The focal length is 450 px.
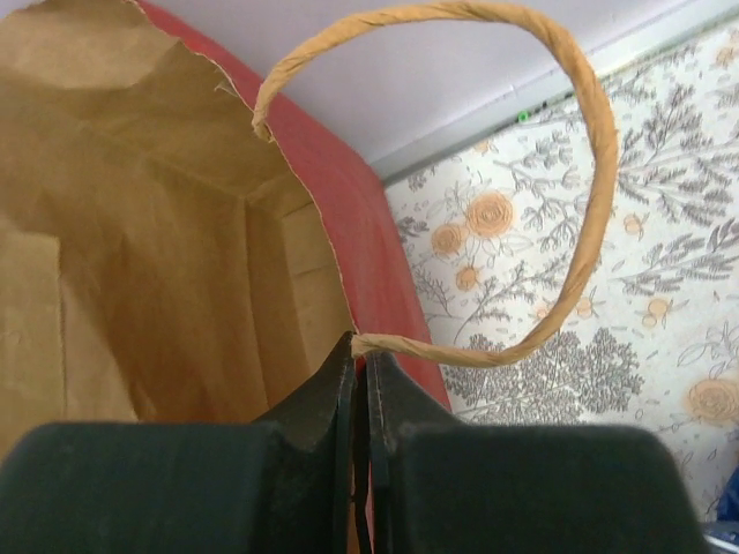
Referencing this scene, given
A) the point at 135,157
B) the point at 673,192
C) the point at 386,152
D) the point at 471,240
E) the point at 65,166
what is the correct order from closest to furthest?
the point at 65,166 → the point at 135,157 → the point at 673,192 → the point at 471,240 → the point at 386,152

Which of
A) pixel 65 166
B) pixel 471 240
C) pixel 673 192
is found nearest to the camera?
pixel 65 166

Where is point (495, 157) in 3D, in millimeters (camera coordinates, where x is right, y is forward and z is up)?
(105, 381, 107)

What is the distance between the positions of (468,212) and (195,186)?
8.67 inches

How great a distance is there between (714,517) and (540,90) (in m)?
0.329

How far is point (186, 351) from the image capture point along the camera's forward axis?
279 millimetres

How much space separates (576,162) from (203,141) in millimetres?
279

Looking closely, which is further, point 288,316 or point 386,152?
point 386,152

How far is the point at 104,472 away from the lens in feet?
0.104

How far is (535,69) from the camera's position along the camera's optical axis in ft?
1.200

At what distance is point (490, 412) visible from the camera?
354 millimetres

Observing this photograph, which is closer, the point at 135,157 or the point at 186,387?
the point at 186,387

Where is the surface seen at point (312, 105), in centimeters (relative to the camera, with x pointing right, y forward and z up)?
(-4.6, 34.1, 13.6)

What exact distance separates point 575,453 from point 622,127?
373mm

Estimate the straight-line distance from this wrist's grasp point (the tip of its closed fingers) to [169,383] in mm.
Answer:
167

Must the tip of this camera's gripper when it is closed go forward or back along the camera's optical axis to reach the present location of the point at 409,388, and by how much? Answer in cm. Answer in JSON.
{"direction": "back", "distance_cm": 5.5}

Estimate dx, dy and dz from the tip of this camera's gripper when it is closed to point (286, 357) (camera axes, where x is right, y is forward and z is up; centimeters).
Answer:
(-6.1, 19.0, -3.7)

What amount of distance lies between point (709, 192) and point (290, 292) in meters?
0.312

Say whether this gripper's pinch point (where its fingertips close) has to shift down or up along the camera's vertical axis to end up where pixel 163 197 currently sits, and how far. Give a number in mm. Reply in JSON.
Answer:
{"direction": "up", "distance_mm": 76}

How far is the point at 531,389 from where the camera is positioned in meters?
0.341

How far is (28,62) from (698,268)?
415 mm

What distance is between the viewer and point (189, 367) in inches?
10.96

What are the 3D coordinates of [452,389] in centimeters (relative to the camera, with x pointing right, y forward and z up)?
(6.6, 37.0, -8.7)

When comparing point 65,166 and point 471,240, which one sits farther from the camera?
point 471,240

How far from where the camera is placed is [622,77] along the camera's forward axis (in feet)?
1.119

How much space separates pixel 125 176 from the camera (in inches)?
11.02

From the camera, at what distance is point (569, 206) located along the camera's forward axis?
0.347 meters
